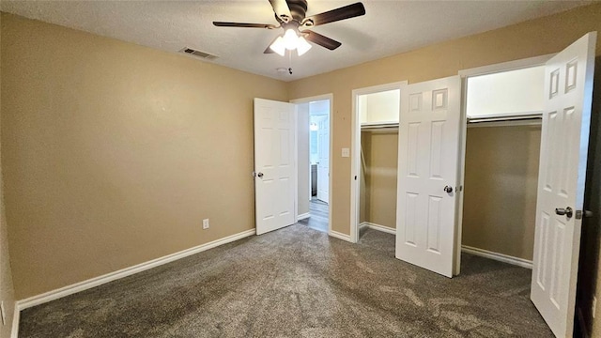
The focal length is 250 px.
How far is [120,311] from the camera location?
2090mm

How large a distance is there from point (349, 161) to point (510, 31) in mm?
2063

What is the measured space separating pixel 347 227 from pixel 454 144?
1.78 metres

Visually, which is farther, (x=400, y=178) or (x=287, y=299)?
(x=400, y=178)

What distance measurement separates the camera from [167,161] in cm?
295

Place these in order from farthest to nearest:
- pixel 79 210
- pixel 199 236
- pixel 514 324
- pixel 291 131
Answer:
1. pixel 291 131
2. pixel 199 236
3. pixel 79 210
4. pixel 514 324

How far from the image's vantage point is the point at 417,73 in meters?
2.83

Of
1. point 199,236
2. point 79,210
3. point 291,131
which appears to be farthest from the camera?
point 291,131

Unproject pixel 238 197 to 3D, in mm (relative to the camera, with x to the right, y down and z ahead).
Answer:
(-902, 420, 3705)

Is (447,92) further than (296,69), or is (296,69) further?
(296,69)

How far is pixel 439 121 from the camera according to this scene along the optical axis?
8.48 ft

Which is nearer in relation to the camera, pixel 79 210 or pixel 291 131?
pixel 79 210

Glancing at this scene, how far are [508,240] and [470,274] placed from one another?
0.74m

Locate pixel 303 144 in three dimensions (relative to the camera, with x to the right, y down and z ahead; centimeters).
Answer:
(6, -46, 466)

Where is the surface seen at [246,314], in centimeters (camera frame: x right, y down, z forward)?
(-43, 117, 203)

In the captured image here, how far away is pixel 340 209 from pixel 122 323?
8.82ft

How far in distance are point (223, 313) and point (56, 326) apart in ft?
4.07

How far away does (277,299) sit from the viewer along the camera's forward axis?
2236 millimetres

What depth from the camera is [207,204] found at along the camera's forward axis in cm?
335

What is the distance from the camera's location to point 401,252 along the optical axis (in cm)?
298

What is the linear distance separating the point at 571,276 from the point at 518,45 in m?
1.88

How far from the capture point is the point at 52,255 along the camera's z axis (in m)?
2.25

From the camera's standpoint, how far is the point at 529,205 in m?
2.78
